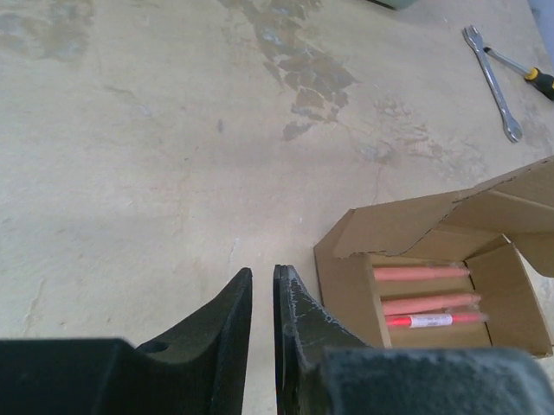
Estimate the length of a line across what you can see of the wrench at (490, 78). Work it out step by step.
Actual size ≈ 17.3 cm
Edges: (468, 26), (517, 141)
Size in pixels = √((517 - 468)² + (141 - 26)²) = 125 px
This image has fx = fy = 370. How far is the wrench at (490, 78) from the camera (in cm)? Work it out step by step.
Depth = focal length × actual size / size in pixels = 370 × 17.3 / 125 = 51.2 cm
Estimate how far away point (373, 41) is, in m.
0.39
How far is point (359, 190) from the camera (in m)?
0.32
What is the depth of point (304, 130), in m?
0.31
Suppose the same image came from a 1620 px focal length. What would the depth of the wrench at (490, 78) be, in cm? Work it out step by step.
Depth = focal length × actual size / size in pixels = 1620 × 17.3 / 125 = 224.2 cm
